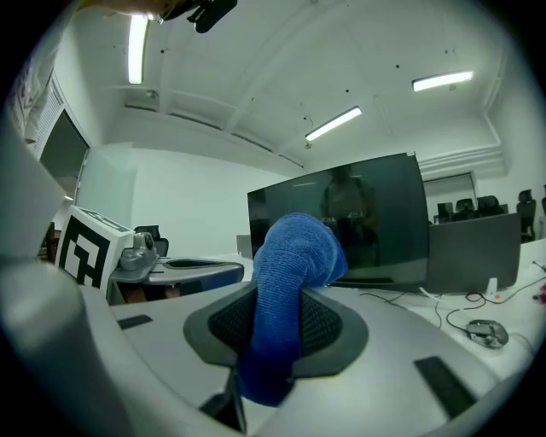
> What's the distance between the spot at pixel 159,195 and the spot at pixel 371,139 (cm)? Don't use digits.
Four hundred forty-six centimetres
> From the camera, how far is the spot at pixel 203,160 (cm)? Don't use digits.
Two hundred sixteen centimetres
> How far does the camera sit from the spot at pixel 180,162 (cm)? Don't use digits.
One hundred eighty-eight centimetres
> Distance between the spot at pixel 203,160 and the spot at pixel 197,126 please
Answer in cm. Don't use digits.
Eighty-five centimetres
